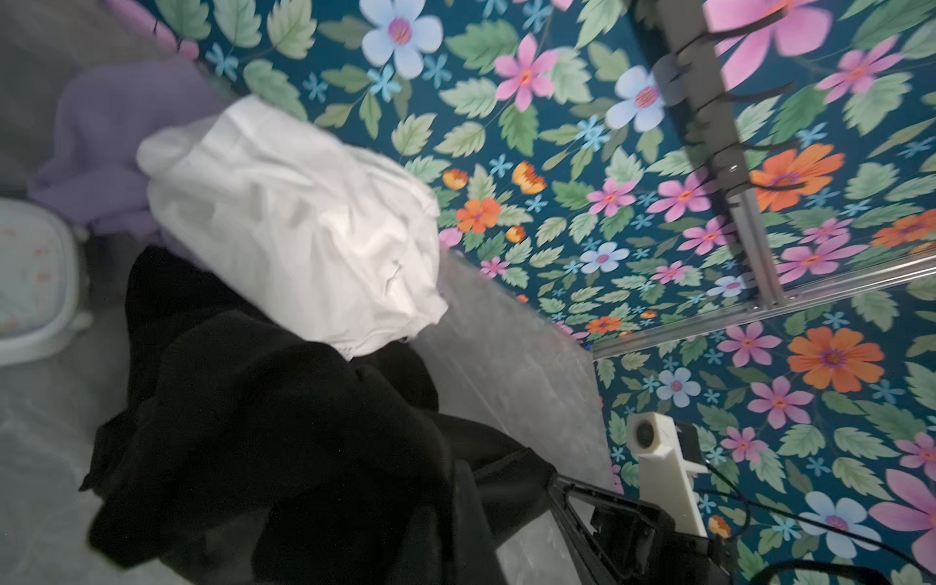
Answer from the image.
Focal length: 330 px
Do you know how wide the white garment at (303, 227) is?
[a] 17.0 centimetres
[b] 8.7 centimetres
a

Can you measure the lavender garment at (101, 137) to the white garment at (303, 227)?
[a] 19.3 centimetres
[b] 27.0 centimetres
a

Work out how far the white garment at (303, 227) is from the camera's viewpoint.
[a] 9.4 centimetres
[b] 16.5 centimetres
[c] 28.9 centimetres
c

